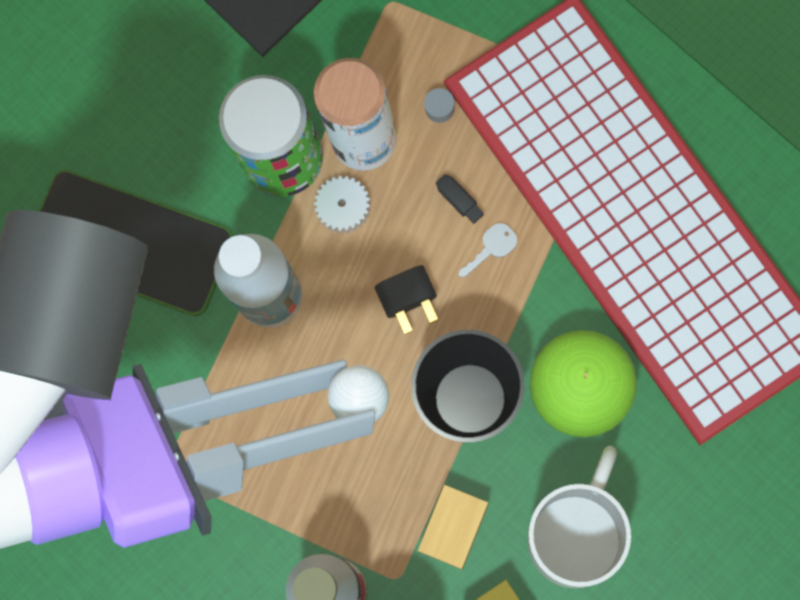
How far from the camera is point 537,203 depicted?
4.361 ft

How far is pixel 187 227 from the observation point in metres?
1.351

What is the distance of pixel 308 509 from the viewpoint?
1310mm

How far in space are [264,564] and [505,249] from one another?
314 mm

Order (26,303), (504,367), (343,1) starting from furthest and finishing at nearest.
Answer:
(343,1) > (504,367) > (26,303)

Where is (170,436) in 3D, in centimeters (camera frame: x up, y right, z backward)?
(-8.4, -14.1, -102.5)

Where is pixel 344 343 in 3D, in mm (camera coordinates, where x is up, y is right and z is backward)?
(-35, -44, -1333)

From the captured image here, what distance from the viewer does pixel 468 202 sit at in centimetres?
133.5

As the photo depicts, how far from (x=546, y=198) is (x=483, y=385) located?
157 mm

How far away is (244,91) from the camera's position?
1249mm

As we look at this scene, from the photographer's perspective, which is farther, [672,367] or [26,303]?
[672,367]

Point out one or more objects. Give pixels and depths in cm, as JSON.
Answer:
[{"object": "bottle", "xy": [258, 280], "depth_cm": 121.5}, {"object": "plug", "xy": [459, 198], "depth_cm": 133.6}]

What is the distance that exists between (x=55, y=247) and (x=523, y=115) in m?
0.526

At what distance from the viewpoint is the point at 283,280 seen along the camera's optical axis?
123.9 cm

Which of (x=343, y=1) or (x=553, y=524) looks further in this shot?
(x=343, y=1)

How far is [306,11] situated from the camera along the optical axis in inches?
49.21

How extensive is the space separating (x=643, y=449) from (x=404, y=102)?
0.342 m

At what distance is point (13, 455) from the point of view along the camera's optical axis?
955 mm
